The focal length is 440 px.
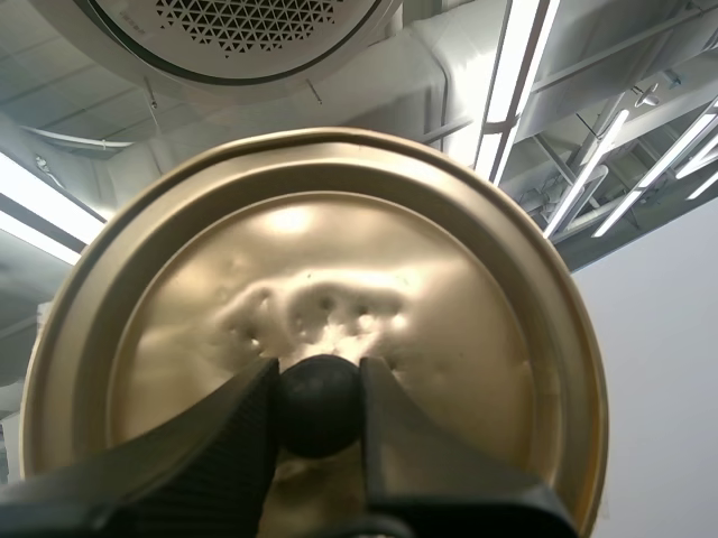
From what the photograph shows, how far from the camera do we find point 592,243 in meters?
3.864

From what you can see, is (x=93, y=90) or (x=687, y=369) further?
(x=93, y=90)

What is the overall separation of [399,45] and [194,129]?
3.088 ft

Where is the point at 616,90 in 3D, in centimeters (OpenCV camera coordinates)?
(125.6, -89.6, 217.4)

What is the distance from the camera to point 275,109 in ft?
5.799

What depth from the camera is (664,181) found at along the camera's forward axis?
3596 millimetres

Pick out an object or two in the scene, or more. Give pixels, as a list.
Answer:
- lid (337, 225)

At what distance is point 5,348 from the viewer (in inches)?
95.97

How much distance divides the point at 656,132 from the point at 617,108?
3.310 feet

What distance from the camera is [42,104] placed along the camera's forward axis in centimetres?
181.5

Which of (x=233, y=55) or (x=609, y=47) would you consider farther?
(x=609, y=47)

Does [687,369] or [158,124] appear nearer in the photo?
[687,369]

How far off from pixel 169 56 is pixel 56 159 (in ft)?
3.914

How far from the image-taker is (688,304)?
47.0 cm

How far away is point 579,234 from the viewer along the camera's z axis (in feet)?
12.824

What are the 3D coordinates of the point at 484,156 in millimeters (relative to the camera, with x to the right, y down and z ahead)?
(536, -511, 1994)

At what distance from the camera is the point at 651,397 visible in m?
0.451

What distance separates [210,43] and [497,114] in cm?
114.0
